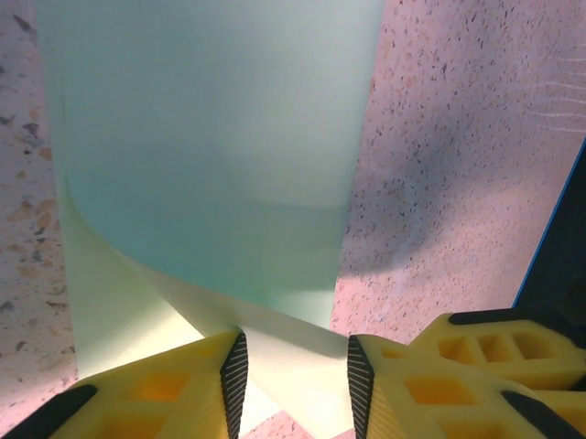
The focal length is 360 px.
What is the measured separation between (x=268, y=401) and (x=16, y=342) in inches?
4.16

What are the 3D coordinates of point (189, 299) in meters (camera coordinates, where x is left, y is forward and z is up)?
(0.028, 0.095, -0.022)

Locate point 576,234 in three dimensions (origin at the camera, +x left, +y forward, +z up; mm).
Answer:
(-387, 482, -21)

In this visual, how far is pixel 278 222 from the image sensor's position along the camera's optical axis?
0.120 m

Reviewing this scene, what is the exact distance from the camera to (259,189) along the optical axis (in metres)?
0.109

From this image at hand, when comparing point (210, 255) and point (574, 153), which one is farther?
point (574, 153)

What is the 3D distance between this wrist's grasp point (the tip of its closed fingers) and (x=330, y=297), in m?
0.067

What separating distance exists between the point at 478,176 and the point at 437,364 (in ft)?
0.631

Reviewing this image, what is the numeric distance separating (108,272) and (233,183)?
0.130 ft

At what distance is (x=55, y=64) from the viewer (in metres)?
0.065

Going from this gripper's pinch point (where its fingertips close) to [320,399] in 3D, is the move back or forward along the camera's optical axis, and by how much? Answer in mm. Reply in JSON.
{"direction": "forward", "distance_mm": 38}

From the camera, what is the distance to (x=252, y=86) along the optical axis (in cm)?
9.5

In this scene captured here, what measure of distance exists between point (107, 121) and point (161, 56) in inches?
0.72

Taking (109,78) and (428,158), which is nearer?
(109,78)

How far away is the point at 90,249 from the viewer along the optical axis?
0.266ft

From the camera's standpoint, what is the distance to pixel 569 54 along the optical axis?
0.890 feet

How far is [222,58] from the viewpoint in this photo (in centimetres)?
8.7

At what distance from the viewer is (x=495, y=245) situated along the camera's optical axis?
1.045 feet

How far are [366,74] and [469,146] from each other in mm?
110

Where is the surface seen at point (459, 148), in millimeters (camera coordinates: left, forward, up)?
(-92, 196, 39)

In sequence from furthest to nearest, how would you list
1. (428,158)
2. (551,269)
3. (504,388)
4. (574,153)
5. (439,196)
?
1. (551,269)
2. (574,153)
3. (439,196)
4. (428,158)
5. (504,388)

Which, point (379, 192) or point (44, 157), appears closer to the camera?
point (44, 157)

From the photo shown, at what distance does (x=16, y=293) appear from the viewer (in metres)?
0.074

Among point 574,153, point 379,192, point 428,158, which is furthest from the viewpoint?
point 574,153

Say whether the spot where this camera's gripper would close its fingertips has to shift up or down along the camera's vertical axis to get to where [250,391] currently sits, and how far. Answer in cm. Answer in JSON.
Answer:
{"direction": "down", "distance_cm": 3.5}

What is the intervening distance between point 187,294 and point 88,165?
4.0cm

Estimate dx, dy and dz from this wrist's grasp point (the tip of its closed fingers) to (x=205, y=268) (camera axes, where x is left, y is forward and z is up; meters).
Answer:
(0.027, 0.012, 0.020)
